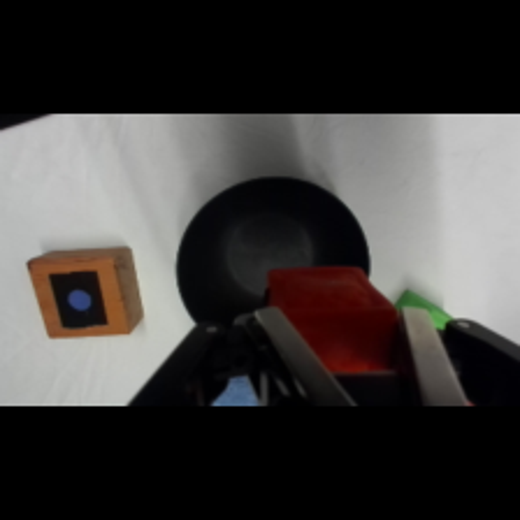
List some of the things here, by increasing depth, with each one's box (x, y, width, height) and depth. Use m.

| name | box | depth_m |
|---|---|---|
| green block | [395, 290, 58, 40] | 0.279 |
| wooden block | [28, 248, 116, 91] | 0.282 |
| blue object | [67, 290, 26, 21] | 0.284 |
| black bowl | [176, 179, 193, 146] | 0.300 |

